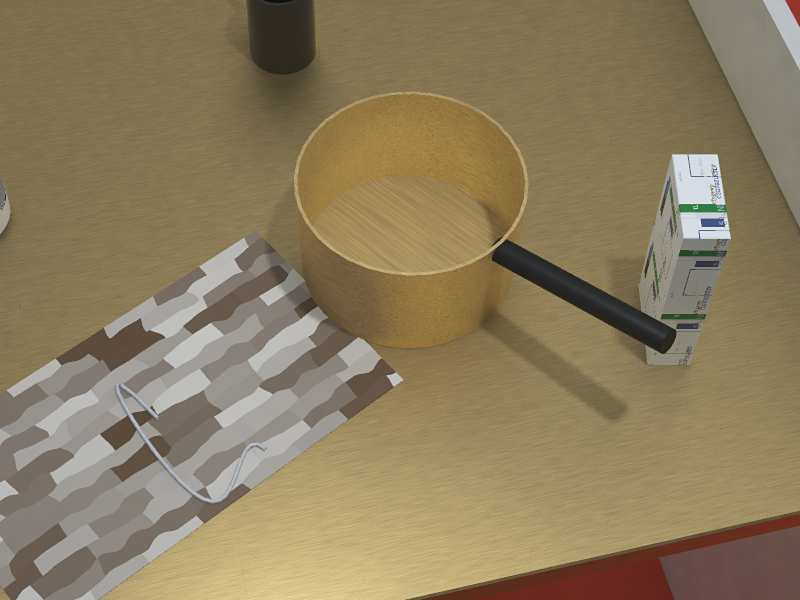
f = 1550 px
Question: For this photo, is the pot at pixel [426, 217] or the box at pixel [685, 253] closer to the camera?
Answer: the box

Question: For this photo, is pixel [569, 399] or pixel [153, 10] closer to the camera?
Answer: pixel [569, 399]

Question: how far pixel [153, 10] from pixel [569, 399]
In m, please.
Answer: 0.61m

Question: I want to know how far pixel [64, 127] is from the camera. In m, please.
Answer: 1.50m

